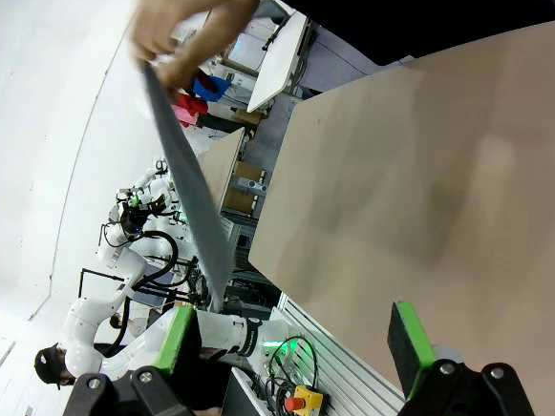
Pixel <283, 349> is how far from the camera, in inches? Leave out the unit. 40.3
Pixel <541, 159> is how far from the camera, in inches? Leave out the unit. 13.8
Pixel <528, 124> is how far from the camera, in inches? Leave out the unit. 14.8
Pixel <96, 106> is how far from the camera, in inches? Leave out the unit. 165.0
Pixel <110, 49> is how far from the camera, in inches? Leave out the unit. 161.5
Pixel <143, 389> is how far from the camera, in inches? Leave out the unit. 3.6
